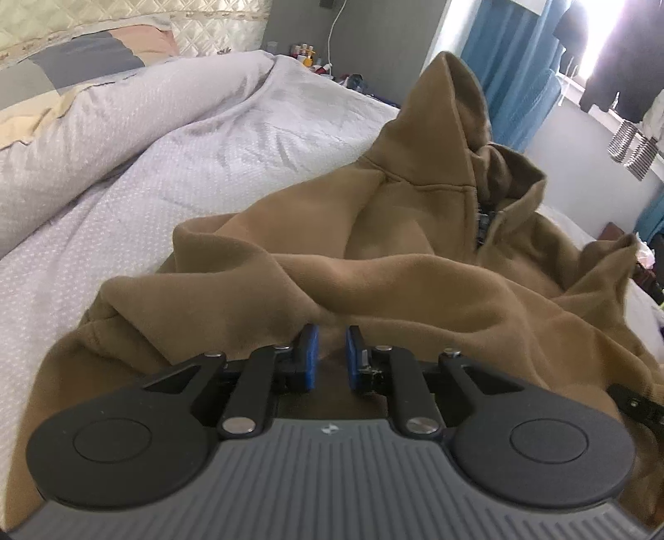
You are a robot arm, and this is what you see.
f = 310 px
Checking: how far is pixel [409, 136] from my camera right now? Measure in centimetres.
~37.1 cm
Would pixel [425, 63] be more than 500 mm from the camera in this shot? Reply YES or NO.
YES
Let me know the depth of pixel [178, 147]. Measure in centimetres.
~33.2 cm
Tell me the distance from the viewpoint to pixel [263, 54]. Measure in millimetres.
~522 mm
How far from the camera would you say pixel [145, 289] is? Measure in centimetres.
~14.6 cm
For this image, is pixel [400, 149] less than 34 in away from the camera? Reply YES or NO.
YES
